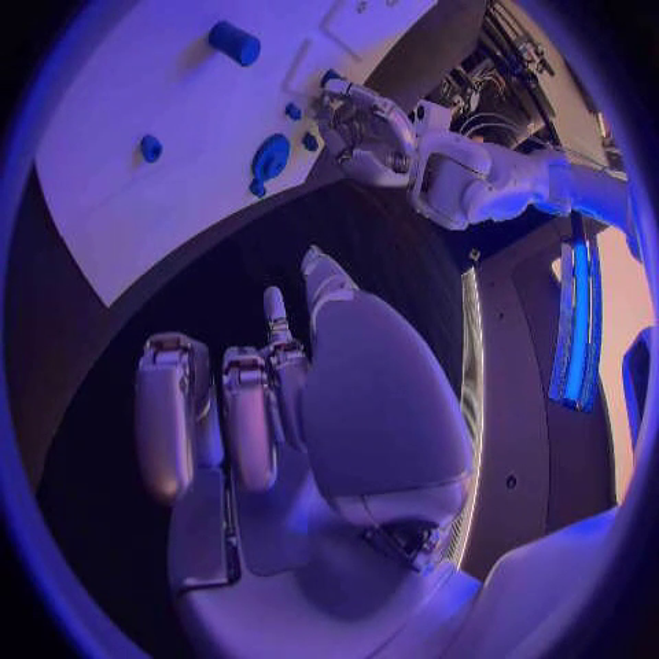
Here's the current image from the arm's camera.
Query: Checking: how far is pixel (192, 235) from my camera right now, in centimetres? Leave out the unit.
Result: 19.6
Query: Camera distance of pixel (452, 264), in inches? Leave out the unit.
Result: 86.2
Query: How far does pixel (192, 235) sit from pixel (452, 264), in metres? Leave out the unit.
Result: 2.874
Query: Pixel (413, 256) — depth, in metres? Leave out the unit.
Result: 1.441
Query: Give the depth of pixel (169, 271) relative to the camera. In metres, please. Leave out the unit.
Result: 0.208
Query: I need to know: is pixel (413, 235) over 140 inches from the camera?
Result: no
